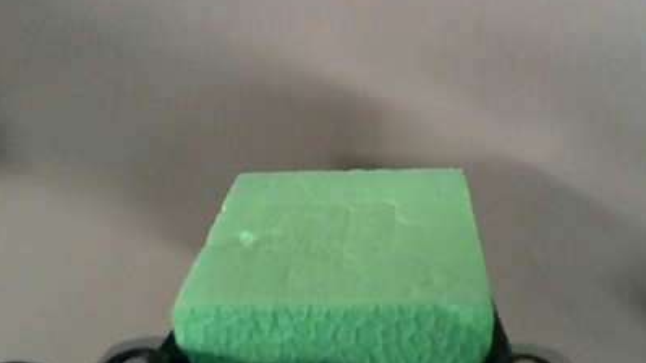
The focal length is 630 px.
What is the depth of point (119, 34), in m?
0.210
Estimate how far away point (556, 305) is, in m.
0.225
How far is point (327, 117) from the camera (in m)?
0.212
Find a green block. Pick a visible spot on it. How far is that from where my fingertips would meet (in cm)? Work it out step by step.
Where the fingertips would meet: at (347, 328), depth ≈ 16.4 cm
Green block: at (334, 311), depth ≈ 11.5 cm
Forward = object depth − fingertip depth = 11.5 − 16.4 = -4.9 cm
Right of the fingertips ≈ 0.1 cm
Down from the fingertips ≈ -2.2 cm
Total distance = √(forward² + right² + down²) = √((-4.9)² + 0.1² + (-2.2)²) = 5.4 cm
